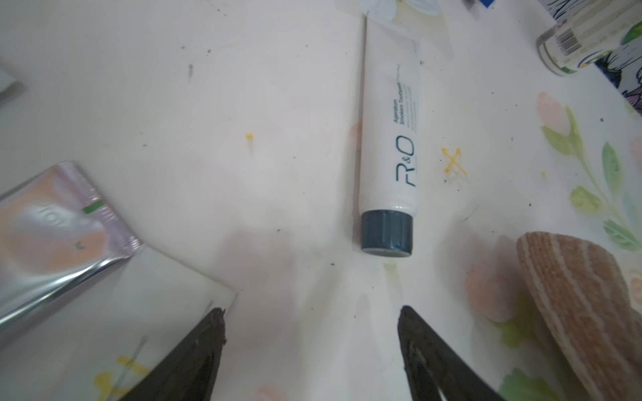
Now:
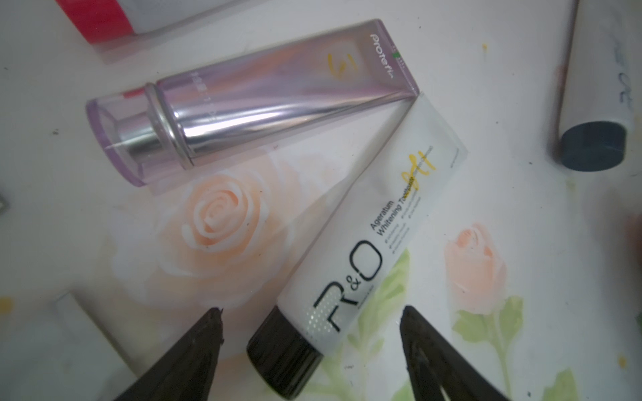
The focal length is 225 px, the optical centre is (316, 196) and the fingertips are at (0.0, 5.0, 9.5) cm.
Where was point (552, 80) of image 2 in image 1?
[348, 142]
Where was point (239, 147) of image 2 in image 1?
out of view
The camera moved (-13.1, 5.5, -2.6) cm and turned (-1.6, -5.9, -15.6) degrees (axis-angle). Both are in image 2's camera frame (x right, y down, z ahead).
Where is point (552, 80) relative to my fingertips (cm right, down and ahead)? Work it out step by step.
Same point in image 1: (348, 142)
Lens distortion: small
With the camera's turn undone = (348, 142) rotated by (1.6, 5.9, 15.6) degrees = (387, 148)
Shift in x = 387 − 552 = -165 px
Pixels from centre = 387 − 316 = 71 px
Depth = (focal length × move right − pixels from centre × move ahead) / shift = (225 × (-13.1) − 71 × (-2.6)) / (-165) = (-2947.5 − (-184.6)) / (-165) = -2762.9 / (-165) = 16.7 cm
Right of the camera ≈ 17.6 cm
Down from the camera ≈ -8.1 cm
Offset = (right, down, depth) − fingertips = (17.6, -8.1, 16.7) − (0.0, 5.0, 9.5) = (17.6, -13.1, 7.2) cm
Between the fingers? no
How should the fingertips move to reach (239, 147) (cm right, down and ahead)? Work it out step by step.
Same point in image 1: out of view, so can't triangulate
Estimated depth ≈ 11.3 cm
Right of the camera ≈ -3.9 cm
Down from the camera ≈ -2.3 cm
Offset = (right, down, depth) − fingertips = (-3.9, -2.3, 11.3) − (0.0, 5.0, 9.5) = (-3.9, -7.3, 1.8) cm
Between the fingers? no
